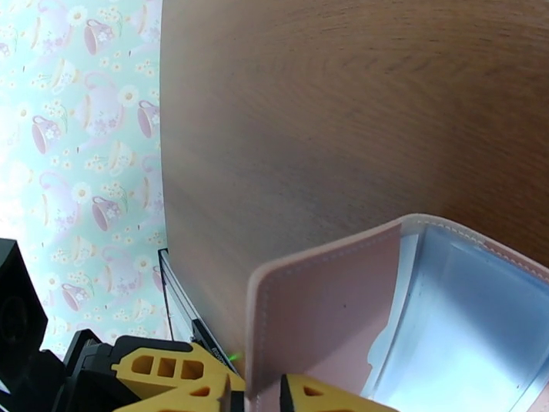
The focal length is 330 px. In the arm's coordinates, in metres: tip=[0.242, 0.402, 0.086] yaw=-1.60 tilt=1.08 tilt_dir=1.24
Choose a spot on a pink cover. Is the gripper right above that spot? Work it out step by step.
Pink cover: pixel (318, 306)
Going straight down, the gripper lands at: (309, 363)
Error right in the picture ≈ 0.003 m
Error up in the picture ≈ 0.023 m
Picture right, in the arm's axes = (cos(yaw), sin(yaw)) = (cos(-1.60), sin(-1.60)) = (-0.029, -1.000)
Picture up, in the arm's axes = (-sin(yaw), cos(yaw)) = (1.000, -0.029)
Move = error right · picture right + error up · picture up = 0.003 · (-0.029, -1.000) + 0.023 · (1.000, -0.029) = (0.023, -0.004) m
Goal = tip + move = (0.242, 0.402) + (0.023, -0.004) = (0.265, 0.398) m
Length of the move = √(0.023² + (-0.004)²) = 0.023 m
Lined up (within 0.02 m)? 0.023 ≥ 0.02, so no
